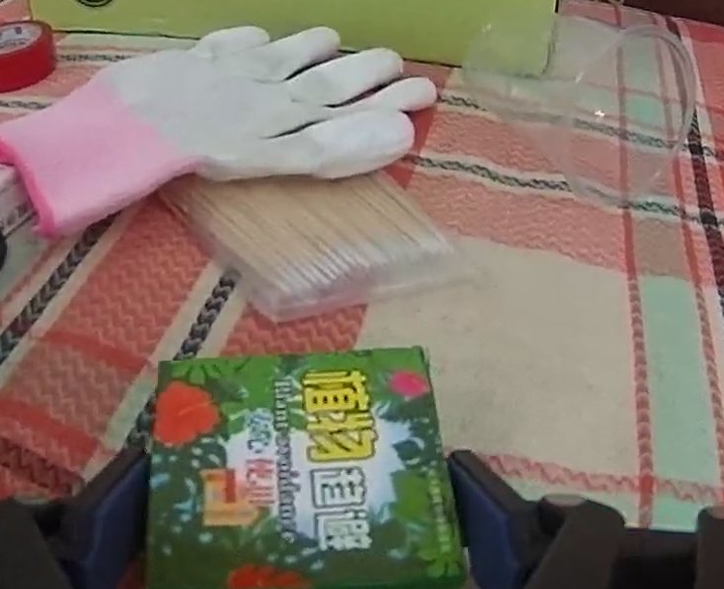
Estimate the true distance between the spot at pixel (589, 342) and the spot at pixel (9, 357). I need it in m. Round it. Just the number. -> 0.16
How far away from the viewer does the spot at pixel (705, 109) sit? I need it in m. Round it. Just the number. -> 0.31
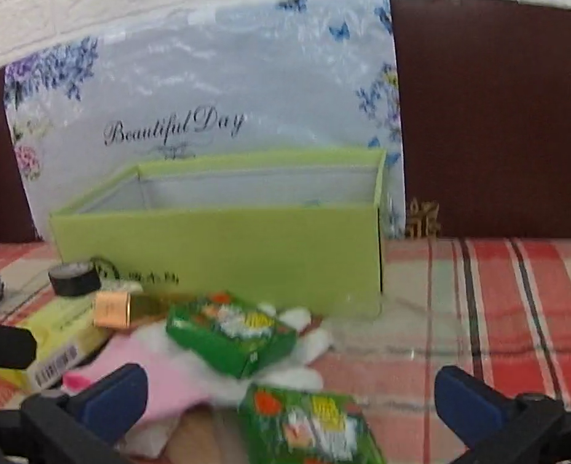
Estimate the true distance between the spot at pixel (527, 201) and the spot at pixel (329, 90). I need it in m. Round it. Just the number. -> 0.23
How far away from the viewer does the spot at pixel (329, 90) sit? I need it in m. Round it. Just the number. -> 0.43
